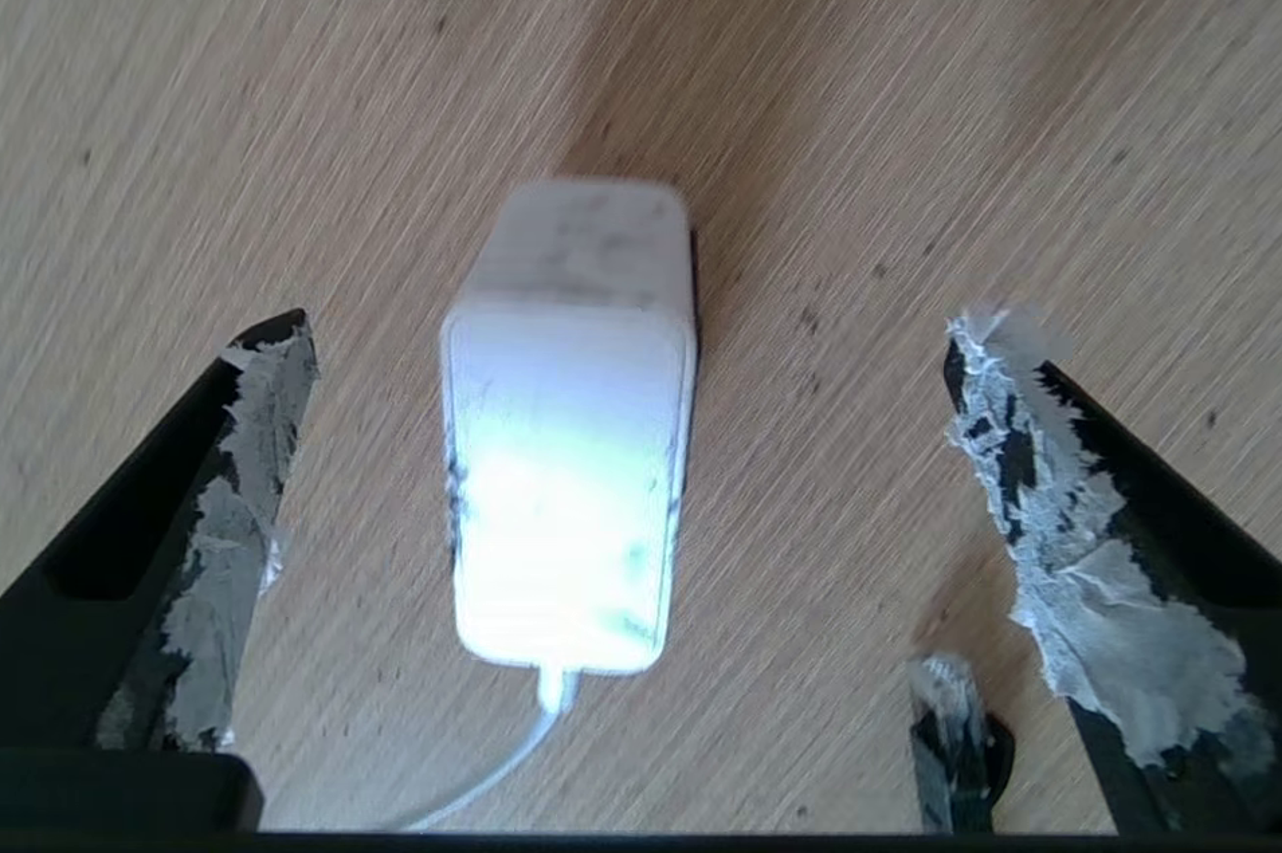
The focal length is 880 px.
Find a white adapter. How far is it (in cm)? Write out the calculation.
Location: (568, 423)
Opposite edges: (448, 498), (679, 520)
Size in the image = √((679 - 448)² + (520 - 498)²) = 232 px
True size ≈ 2.8 cm
Depth = focal length · true size / size in the image = 880 · 2.8 / 232 = 10.6 cm
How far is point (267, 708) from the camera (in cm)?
18.2
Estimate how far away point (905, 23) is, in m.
0.142
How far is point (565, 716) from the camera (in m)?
0.174
